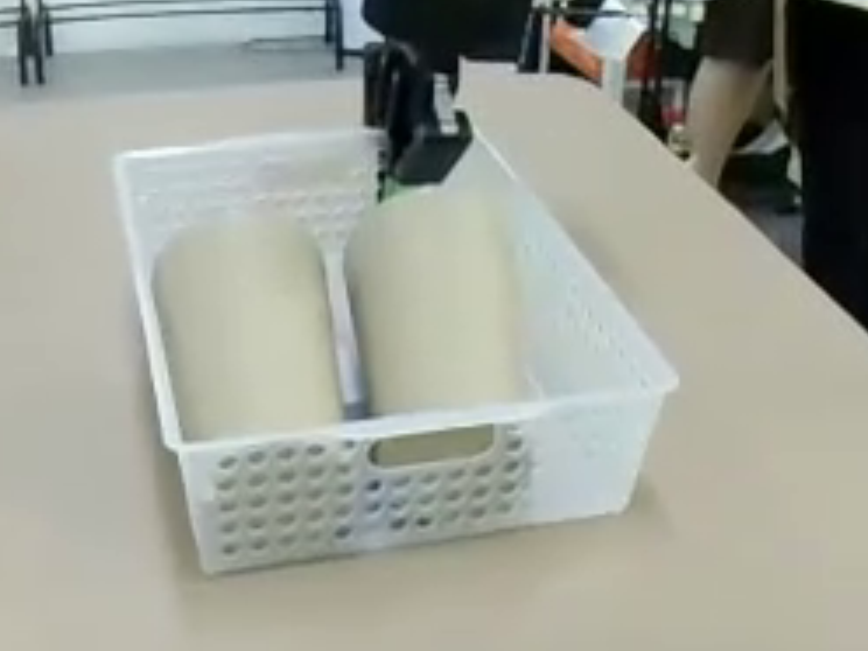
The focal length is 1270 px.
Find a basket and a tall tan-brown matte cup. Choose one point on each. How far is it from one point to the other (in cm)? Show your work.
Basket: pixel (558, 453), depth ≈ 52.1 cm
Tall tan-brown matte cup: pixel (239, 285), depth ≈ 54.0 cm
Offset in the image plane ≈ 15.4 cm
Depth offset = 54.0 - 52.1 = 1.9 cm
Straight-line distance = √(offset in the image plane² + depth offset²) = √(15.4² + 1.9²) = 15.5 cm
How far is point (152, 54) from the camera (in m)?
3.875
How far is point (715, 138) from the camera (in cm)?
242.6
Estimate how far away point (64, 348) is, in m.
0.668
